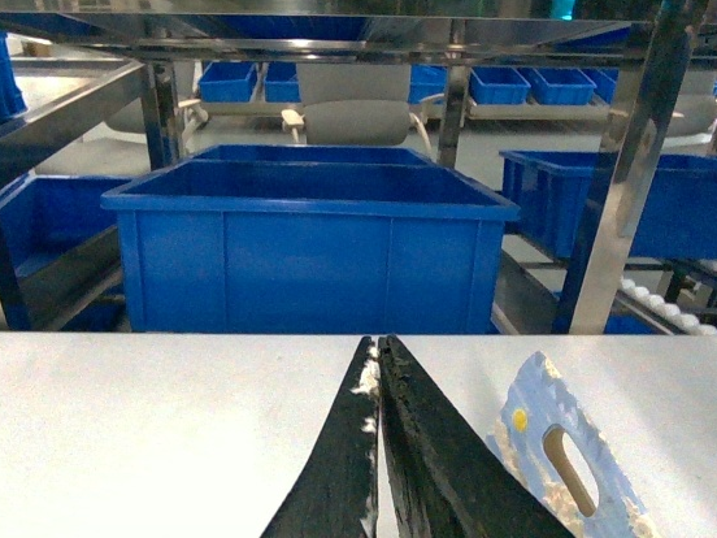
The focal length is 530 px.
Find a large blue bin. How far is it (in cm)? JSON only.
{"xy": [238, 246], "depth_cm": 60.6}
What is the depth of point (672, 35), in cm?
43.4
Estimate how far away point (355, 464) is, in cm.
6.8
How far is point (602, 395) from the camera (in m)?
0.487
